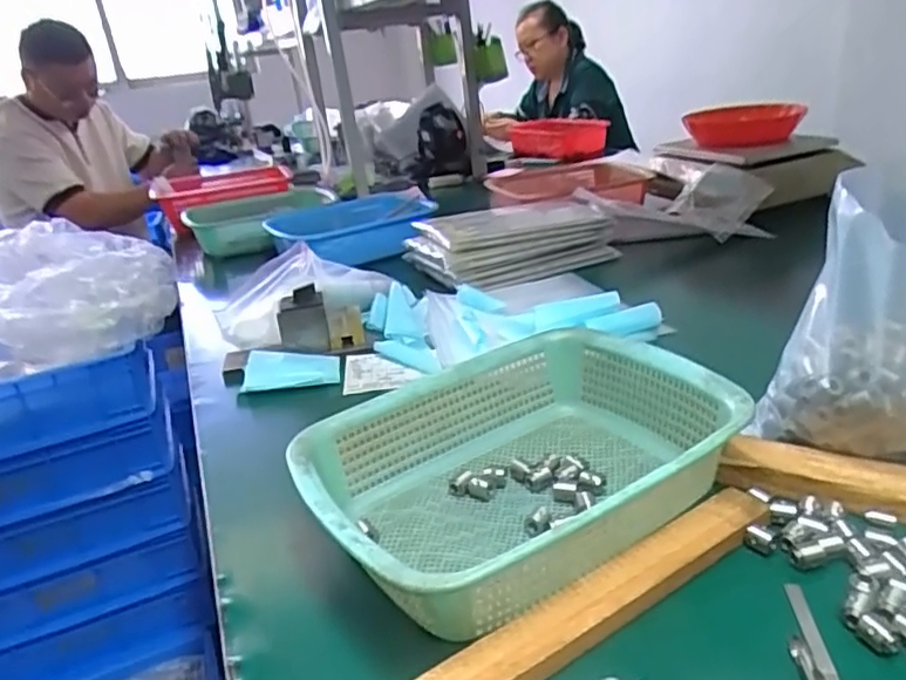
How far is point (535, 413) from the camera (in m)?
0.471
